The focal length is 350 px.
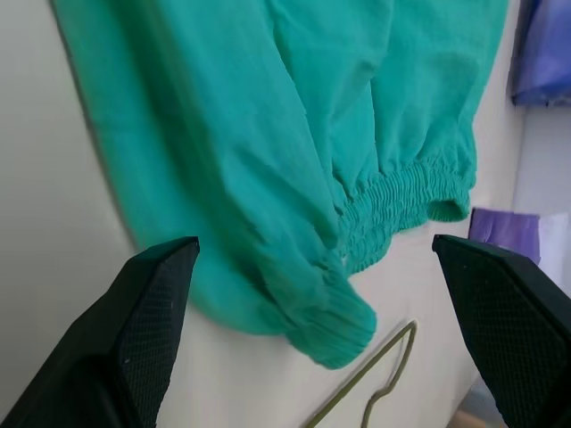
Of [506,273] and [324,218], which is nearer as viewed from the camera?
[506,273]

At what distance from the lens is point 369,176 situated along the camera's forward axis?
18.5 cm

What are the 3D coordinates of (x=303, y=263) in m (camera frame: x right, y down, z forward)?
(0.007, 0.016, 0.122)

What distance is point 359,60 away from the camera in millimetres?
137

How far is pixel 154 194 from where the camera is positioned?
0.329 feet

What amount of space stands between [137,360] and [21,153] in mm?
55

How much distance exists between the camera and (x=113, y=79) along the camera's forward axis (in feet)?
0.292

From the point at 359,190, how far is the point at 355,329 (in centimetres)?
6.9

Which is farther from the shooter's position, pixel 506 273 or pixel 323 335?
pixel 323 335

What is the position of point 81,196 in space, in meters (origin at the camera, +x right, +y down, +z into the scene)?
(-0.053, -0.005, 0.092)

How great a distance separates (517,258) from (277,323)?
8.7 centimetres

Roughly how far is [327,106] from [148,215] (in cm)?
7.6

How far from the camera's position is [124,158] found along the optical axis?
0.095m

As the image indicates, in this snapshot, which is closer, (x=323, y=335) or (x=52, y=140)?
(x=52, y=140)

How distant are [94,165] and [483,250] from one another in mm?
99

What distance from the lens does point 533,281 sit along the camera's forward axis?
0.068 meters

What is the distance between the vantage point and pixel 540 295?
0.064m

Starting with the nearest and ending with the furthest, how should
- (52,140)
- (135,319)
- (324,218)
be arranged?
(135,319), (52,140), (324,218)

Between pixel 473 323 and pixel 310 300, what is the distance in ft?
0.189

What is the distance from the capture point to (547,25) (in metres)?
0.421

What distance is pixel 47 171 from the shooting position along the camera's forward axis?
84 millimetres

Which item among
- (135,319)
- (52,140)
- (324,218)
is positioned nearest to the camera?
(135,319)

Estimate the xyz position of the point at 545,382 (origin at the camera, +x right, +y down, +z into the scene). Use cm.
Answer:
(4.6, 2.9, 6.1)
